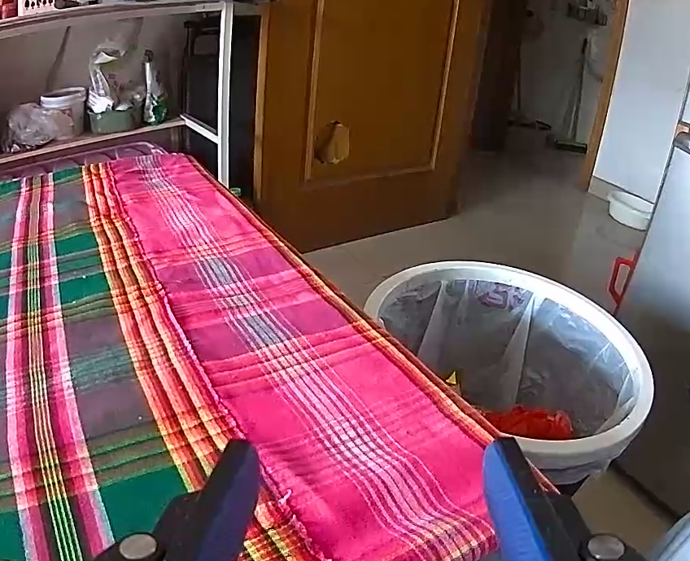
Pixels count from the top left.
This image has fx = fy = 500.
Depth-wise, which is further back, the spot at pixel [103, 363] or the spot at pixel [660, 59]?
The spot at pixel [660, 59], I'd say.

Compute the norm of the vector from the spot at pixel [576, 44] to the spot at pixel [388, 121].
roughly 271 cm

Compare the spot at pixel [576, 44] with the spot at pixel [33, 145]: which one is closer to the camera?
the spot at pixel [33, 145]

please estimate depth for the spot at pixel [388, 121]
The camera is 144 cm from the spot at pixel [388, 121].

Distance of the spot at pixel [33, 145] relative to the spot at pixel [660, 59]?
They're about 253 cm apart.

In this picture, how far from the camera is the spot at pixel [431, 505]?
Estimated at 19 cm.

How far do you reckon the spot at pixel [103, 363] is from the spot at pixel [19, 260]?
approx 17 cm

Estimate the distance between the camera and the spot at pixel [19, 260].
Close to 34 cm.

